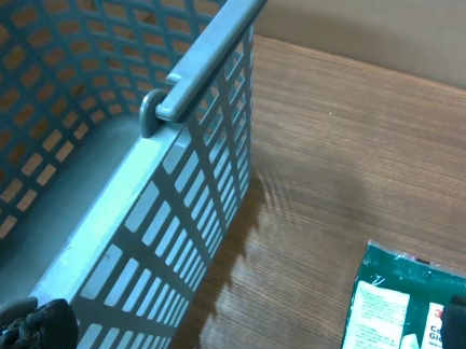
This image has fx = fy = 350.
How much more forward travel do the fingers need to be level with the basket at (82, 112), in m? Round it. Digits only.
0.37
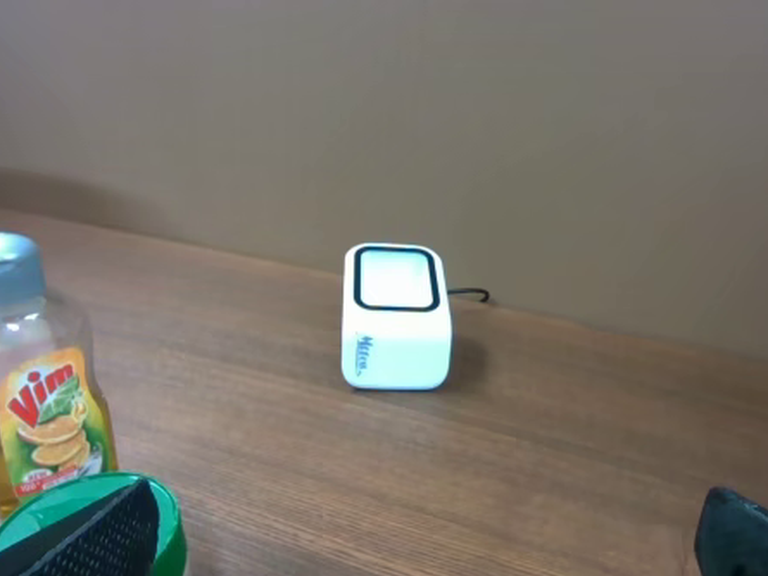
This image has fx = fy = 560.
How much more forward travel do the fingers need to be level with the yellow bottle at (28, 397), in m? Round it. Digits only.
0.15
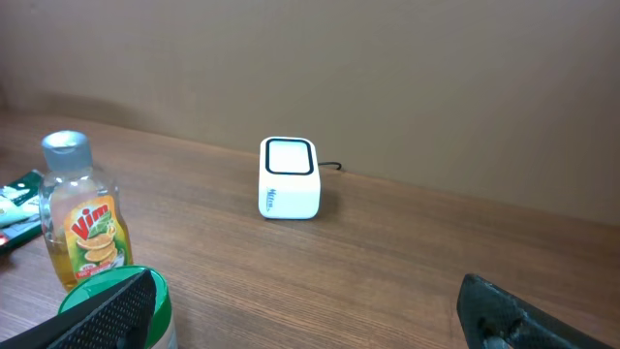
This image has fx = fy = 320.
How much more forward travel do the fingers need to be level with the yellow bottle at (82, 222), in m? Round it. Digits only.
0.15
